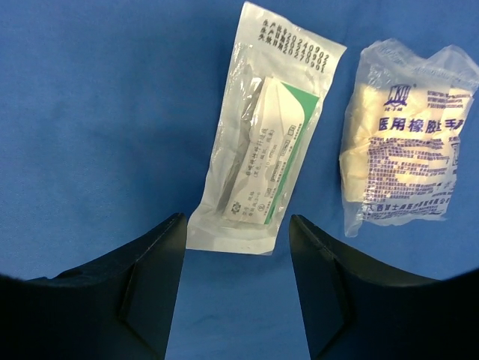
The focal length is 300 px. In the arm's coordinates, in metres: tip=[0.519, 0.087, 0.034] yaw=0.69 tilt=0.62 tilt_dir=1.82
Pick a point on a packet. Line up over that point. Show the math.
Packet: pixel (283, 64)
Going straight down, the gripper lands at: (223, 203)
Gap right in the image ≈ 0.032 m
Gap up in the image ≈ 0.073 m
Image right, in the arm's axes = (cos(yaw), sin(yaw)) = (cos(0.69), sin(0.69)) = (0.771, 0.637)
Image up, in the arm's axes = (-sin(yaw), cos(yaw)) = (-0.637, 0.771)
Move = gap right * image right + gap up * image up = 0.032 * (0.771, 0.637) + 0.073 * (-0.637, 0.771) = (-0.022, 0.077) m
Target = tip + move = (0.519, 0.087) + (-0.022, 0.077) = (0.497, 0.164) m
Distance to move = sqrt((-0.022)^2 + 0.077^2) = 0.080 m
Already lined up (within 0.02 m)? 0.080 >= 0.02, so no
